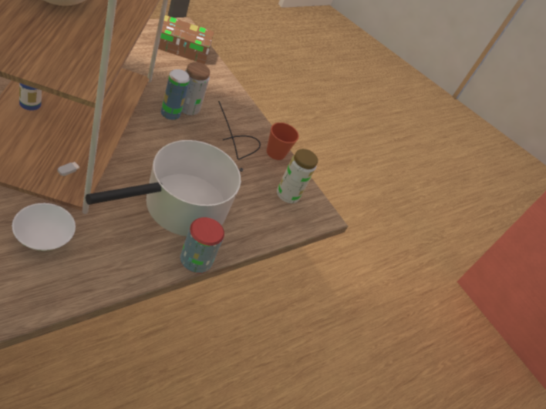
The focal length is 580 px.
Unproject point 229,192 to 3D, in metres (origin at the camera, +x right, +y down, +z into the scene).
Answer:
(-0.104, -0.028, 1.399)

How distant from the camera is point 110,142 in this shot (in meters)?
1.425

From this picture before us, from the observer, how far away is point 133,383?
1.962 metres

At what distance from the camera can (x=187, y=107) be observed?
157.4cm

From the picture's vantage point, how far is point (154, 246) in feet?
4.199

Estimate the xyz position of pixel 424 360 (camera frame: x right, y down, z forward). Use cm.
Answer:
(62.4, 64.5, 241.2)

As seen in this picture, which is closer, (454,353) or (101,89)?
(101,89)

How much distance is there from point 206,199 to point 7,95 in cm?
54.8

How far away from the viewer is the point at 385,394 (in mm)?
2249

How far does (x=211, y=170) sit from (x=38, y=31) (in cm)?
49.0

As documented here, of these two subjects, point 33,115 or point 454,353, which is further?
point 454,353

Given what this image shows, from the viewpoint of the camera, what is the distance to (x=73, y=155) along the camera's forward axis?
1.361 m

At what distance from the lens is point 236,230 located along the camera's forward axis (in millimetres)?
1385

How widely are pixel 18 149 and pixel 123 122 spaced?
0.271m

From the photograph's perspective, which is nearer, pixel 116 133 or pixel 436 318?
pixel 116 133

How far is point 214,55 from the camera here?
182.3cm

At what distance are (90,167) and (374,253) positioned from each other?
1.791 m
